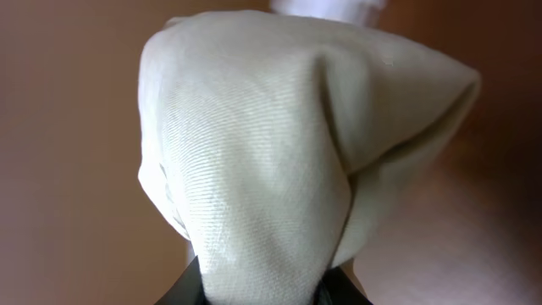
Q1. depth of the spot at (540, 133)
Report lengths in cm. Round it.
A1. 11 cm or so.

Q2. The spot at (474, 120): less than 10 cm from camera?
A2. no

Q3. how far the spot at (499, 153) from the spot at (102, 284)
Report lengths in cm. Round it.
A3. It's about 92 cm.

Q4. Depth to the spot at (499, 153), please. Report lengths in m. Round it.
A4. I'd estimate 0.13 m.

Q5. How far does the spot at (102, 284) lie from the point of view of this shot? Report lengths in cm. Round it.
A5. The camera is 76 cm from the spot at (102, 284).

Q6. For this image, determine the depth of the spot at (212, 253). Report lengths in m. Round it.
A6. Around 0.06 m.

